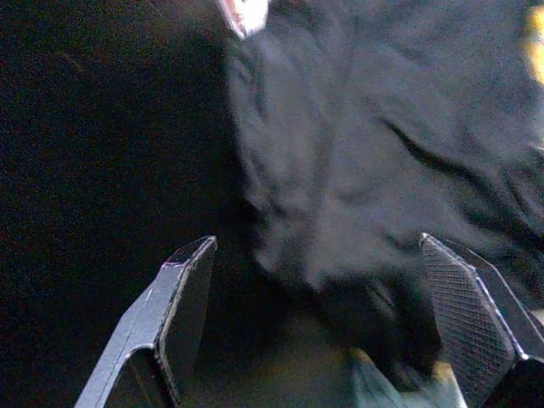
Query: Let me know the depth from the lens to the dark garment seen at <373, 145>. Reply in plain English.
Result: Estimated at 27.7 centimeters.
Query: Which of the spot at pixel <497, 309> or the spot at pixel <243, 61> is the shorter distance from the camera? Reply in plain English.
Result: I'd say the spot at pixel <497, 309>.
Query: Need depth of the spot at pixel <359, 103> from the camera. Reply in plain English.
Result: Maybe 29.0 centimeters.
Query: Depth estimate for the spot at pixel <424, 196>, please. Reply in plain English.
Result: The camera is 25.5 centimeters from the spot at pixel <424, 196>.
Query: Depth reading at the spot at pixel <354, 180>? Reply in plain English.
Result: I'd say 27.8 centimeters.
